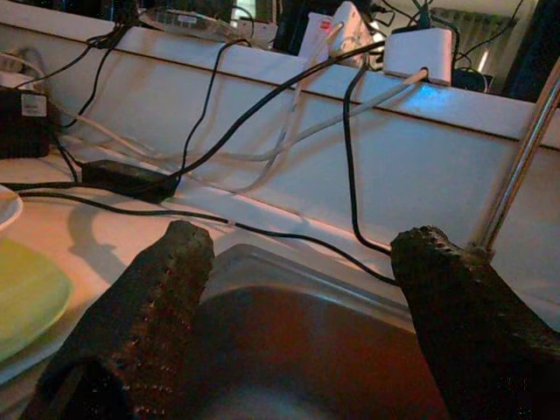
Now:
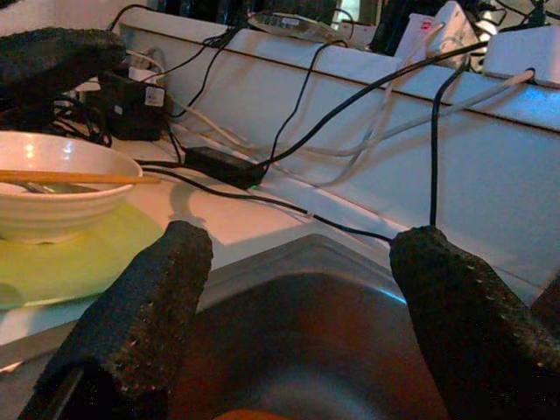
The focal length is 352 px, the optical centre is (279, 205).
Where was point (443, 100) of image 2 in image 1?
[352, 99]
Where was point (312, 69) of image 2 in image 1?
[217, 70]
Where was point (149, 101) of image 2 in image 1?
[27, 111]
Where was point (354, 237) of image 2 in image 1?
[280, 241]
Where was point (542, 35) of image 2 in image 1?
[430, 36]
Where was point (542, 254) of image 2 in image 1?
[450, 236]
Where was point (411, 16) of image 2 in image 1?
[310, 15]
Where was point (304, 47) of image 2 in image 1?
[206, 47]
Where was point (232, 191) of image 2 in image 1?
[143, 207]
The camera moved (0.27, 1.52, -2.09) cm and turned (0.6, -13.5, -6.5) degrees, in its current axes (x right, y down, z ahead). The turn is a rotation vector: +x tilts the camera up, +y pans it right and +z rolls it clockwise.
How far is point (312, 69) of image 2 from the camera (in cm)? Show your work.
In image 1: (217, 70)
Lens distortion: small
With the camera's turn undone = (217, 70) rotated by (-0.6, 13.5, 6.5) degrees = (316, 74)
Disparity in y = 74 - 69 = 5 px, too small to triangulate
Estimated depth: about 48.9 cm
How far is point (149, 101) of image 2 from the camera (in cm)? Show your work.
In image 1: (27, 111)
Lens distortion: small
With the camera's turn undone = (27, 111) rotated by (-0.6, 13.5, 6.5) degrees = (146, 106)
Disparity in y = 106 - 101 = 5 px, too small to triangulate
Estimated depth: about 65.3 cm
